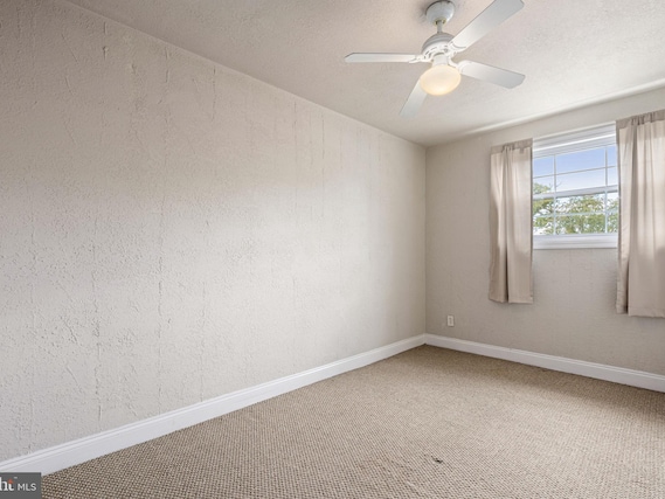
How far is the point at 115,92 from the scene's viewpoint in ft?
6.42

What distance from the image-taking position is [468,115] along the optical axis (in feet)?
10.6

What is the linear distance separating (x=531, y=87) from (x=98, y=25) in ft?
9.75

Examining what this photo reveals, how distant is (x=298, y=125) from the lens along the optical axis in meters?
2.88

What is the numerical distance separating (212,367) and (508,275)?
2.87 metres

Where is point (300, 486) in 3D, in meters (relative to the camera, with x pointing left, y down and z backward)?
(0.14, 1.09, -1.58)

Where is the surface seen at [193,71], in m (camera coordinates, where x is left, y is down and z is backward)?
(0.92, -1.17, -2.27)

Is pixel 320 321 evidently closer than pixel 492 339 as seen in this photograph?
Yes

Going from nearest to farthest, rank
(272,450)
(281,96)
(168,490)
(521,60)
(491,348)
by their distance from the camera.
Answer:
(168,490)
(272,450)
(521,60)
(281,96)
(491,348)

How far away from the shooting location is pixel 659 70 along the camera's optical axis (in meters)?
2.45

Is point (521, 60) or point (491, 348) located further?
point (491, 348)

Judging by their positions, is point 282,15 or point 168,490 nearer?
point 168,490

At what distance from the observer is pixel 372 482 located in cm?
161

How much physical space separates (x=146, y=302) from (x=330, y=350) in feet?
5.31

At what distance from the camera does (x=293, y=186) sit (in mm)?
2842

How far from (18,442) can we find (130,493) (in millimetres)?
631

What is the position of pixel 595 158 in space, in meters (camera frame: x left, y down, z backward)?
(-2.38, -0.82, -3.10)

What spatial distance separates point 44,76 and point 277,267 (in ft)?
5.69

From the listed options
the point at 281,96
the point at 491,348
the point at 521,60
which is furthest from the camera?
the point at 491,348

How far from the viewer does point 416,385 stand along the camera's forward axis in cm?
285

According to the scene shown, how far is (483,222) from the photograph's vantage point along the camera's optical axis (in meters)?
3.73

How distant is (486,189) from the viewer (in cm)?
370

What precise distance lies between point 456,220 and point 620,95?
1743 millimetres
